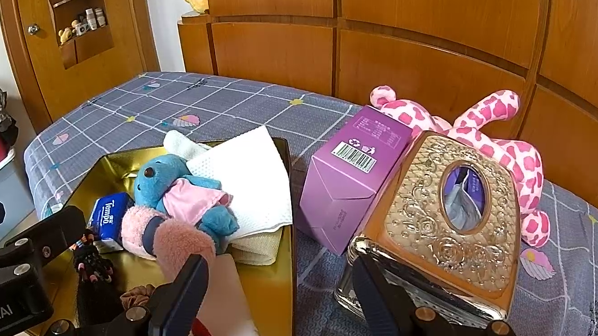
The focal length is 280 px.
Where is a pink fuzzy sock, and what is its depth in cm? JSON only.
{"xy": [178, 236], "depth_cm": 22.3}
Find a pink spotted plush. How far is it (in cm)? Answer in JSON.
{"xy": [506, 144], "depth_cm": 22.0}
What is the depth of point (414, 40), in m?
0.417
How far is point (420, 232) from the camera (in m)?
0.157
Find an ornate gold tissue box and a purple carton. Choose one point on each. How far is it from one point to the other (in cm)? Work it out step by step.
Ornate gold tissue box: at (448, 225), depth ≈ 15.8 cm
Purple carton: at (348, 179), depth ≈ 21.7 cm
Offset in the image plane ≈ 6.5 cm
Depth offset = 21.7 - 15.8 = 5.9 cm
Total distance = √(offset in the image plane² + depth offset²) = √(6.5² + 5.9²) = 8.8 cm
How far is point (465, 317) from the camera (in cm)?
12.6
